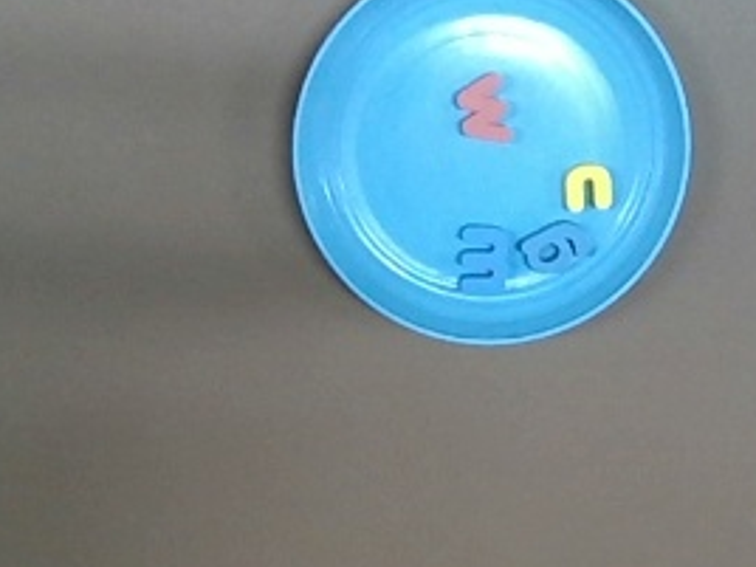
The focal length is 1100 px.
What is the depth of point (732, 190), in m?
0.58
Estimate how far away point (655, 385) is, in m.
0.61
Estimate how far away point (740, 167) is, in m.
0.57
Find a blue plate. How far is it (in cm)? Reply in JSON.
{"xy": [495, 148], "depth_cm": 56.3}
